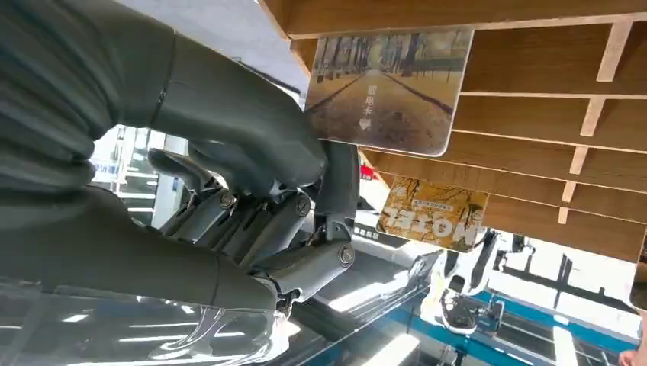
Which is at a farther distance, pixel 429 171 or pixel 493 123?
pixel 429 171

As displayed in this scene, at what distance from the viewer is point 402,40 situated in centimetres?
10.4

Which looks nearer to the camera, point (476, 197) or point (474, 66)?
point (474, 66)

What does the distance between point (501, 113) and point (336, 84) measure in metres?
0.065

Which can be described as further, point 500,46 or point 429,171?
point 429,171

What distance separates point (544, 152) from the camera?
0.136 m

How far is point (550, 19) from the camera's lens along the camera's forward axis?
0.078m

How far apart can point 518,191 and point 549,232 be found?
0.119 feet

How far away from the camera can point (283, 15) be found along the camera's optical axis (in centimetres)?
12.4

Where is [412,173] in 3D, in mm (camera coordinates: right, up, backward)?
(52, 7, -192)

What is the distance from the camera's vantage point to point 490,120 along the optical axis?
0.128 meters

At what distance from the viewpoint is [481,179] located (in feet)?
0.559

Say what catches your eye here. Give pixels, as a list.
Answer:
- card (389,87)

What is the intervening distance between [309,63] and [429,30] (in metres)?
0.054

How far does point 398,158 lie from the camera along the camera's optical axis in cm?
19.8

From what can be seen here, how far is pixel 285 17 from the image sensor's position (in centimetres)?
12.5

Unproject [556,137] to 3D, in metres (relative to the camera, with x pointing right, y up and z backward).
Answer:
(0.081, 0.017, -0.113)
